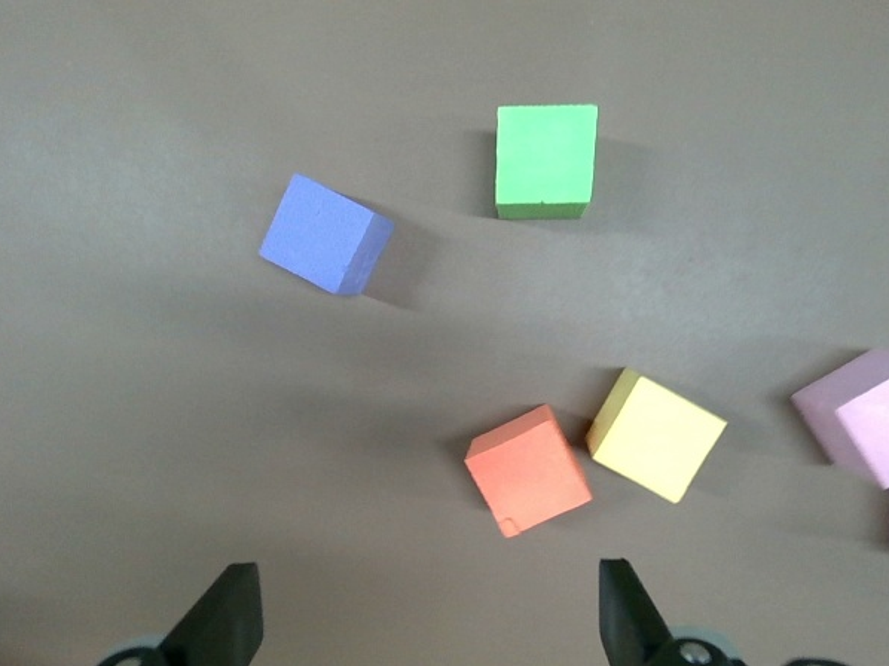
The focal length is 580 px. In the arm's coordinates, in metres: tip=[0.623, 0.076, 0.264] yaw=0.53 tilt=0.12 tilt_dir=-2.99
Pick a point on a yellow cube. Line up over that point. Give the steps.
Yellow cube: at (648, 434)
Where the gripper would land: (492, 414)
Gap right in the picture ≈ 0.101 m
Gap up in the picture ≈ -0.002 m
Picture right, in the arm's axes = (cos(yaw), sin(yaw)) = (cos(0.53), sin(0.53)) = (0.863, 0.506)
Picture up, in the arm's axes = (-sin(yaw), cos(yaw)) = (-0.506, 0.863)
Move = gap right * picture right + gap up * picture up = 0.101 * (0.863, 0.506) + (-0.002) * (-0.506, 0.863) = (0.088, 0.049) m
Goal = tip + move = (0.623, 0.076) + (0.088, 0.049) = (0.711, 0.125) m
Length of the move = sqrt(0.088^2 + 0.049^2) = 0.101 m
Already lined up (within 0.02 m)? 0.101 >= 0.02, so no
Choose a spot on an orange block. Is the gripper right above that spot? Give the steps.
Orange block: at (527, 471)
Where the gripper would land: (492, 414)
Gap right in the picture ≈ 0.025 m
Gap up in the picture ≈ -0.029 m
Picture right, in the arm's axes = (cos(yaw), sin(yaw)) = (cos(0.53), sin(0.53)) = (0.863, 0.506)
Picture up, in the arm's axes = (-sin(yaw), cos(yaw)) = (-0.506, 0.863)
Move = gap right * picture right + gap up * picture up = 0.025 * (0.863, 0.506) + (-0.029) * (-0.506, 0.863) = (0.036, -0.012) m
Goal = tip + move = (0.623, 0.076) + (0.036, -0.012) = (0.659, 0.064) m
Length of the move = sqrt(0.036^2 + (-0.012)^2) = 0.038 m
Lined up (within 0.02 m)? 0.038 >= 0.02, so no
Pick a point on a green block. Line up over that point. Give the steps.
Green block: at (546, 144)
Where the gripper would land: (492, 414)
Gap right in the picture ≈ 0.039 m
Gap up in the picture ≈ 0.175 m
Picture right, in the arm's axes = (cos(yaw), sin(yaw)) = (cos(0.53), sin(0.53)) = (0.863, 0.506)
Picture up, in the arm's axes = (-sin(yaw), cos(yaw)) = (-0.506, 0.863)
Move = gap right * picture right + gap up * picture up = 0.039 * (0.863, 0.506) + 0.175 * (-0.506, 0.863) = (-0.055, 0.171) m
Goal = tip + move = (0.623, 0.076) + (-0.055, 0.171) = (0.568, 0.247) m
Length of the move = sqrt((-0.055)^2 + 0.171^2) = 0.180 m
Already lined up (within 0.02 m)? 0.180 >= 0.02, so no
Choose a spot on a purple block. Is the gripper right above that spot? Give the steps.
Purple block: at (324, 238)
Where the gripper would land: (492, 414)
Gap right in the picture ≈ -0.102 m
Gap up in the picture ≈ 0.124 m
Picture right, in the arm's axes = (cos(yaw), sin(yaw)) = (cos(0.53), sin(0.53)) = (0.863, 0.506)
Picture up, in the arm's axes = (-sin(yaw), cos(yaw)) = (-0.506, 0.863)
Move = gap right * picture right + gap up * picture up = -0.102 * (0.863, 0.506) + 0.124 * (-0.506, 0.863) = (-0.151, 0.055) m
Goal = tip + move = (0.623, 0.076) + (-0.151, 0.055) = (0.472, 0.131) m
Length of the move = sqrt((-0.151)^2 + 0.055^2) = 0.161 m
Lined up (within 0.02 m)? 0.161 >= 0.02, so no
